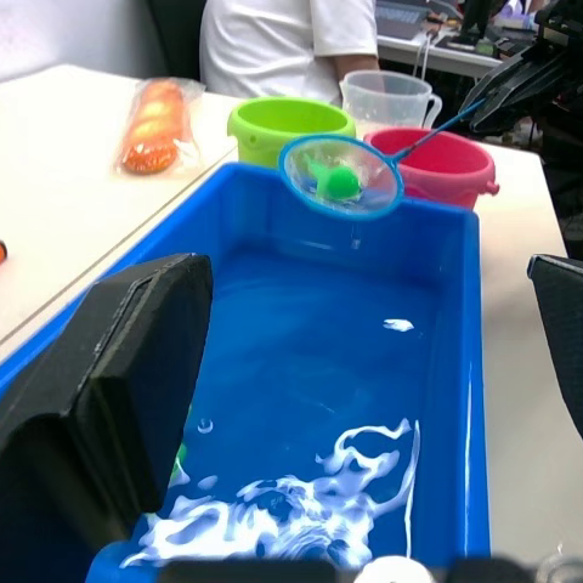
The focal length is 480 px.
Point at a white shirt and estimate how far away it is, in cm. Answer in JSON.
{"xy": [264, 47], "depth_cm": 92.5}
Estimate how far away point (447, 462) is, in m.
0.201
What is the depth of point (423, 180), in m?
0.352
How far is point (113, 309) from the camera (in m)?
0.066
